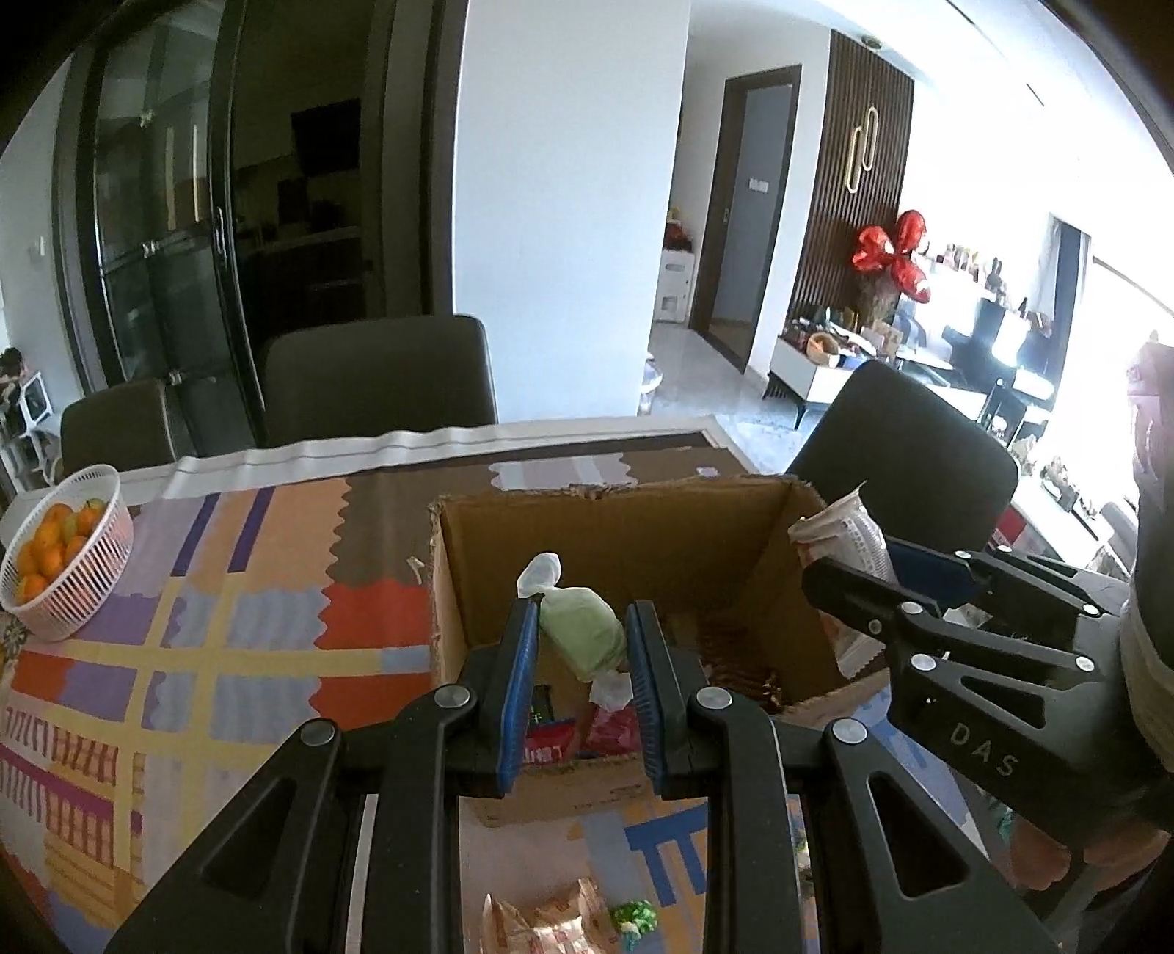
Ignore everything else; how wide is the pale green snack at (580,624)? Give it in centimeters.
1.7 cm
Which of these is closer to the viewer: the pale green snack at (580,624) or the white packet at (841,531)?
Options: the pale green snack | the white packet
the pale green snack
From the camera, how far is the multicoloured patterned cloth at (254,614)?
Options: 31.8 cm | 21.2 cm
31.8 cm
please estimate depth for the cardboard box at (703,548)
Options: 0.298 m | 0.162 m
0.298 m
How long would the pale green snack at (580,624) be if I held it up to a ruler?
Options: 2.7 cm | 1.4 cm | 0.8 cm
2.7 cm
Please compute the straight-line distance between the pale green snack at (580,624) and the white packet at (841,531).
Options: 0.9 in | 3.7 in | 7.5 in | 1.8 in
3.7 in
